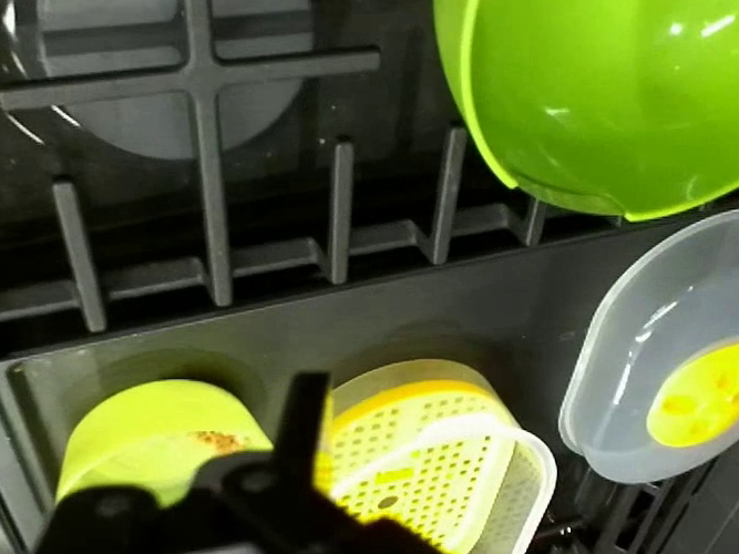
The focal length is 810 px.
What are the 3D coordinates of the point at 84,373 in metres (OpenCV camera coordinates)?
(-0.144, 0.050, 0.417)

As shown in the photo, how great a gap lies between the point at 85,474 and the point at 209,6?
0.229m

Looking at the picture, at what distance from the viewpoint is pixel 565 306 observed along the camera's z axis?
0.508 m

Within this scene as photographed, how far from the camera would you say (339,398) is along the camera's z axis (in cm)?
48.5

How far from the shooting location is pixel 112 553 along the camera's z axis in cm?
9.7

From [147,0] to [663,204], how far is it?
0.725ft

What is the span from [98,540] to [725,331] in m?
0.481

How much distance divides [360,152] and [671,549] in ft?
1.976

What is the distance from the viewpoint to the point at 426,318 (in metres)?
0.473

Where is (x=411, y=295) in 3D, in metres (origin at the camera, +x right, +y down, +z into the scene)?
(0.024, 0.010, 0.455)

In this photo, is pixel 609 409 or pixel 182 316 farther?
pixel 609 409

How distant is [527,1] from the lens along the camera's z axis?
32.8 centimetres

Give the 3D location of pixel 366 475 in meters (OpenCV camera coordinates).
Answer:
(-0.002, 0.110, 0.444)

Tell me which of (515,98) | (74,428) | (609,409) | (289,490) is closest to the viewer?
(289,490)

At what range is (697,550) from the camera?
0.769m

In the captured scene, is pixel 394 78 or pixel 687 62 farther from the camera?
pixel 394 78

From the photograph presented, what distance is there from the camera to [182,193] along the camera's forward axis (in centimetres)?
41.2

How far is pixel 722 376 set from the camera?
1.732 ft

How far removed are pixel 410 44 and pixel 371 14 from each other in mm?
28

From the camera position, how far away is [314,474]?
0.407ft

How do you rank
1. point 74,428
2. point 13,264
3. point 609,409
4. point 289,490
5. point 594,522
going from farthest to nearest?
1. point 594,522
2. point 609,409
3. point 74,428
4. point 13,264
5. point 289,490

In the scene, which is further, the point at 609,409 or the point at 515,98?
the point at 609,409

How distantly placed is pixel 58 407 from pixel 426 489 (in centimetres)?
22.9
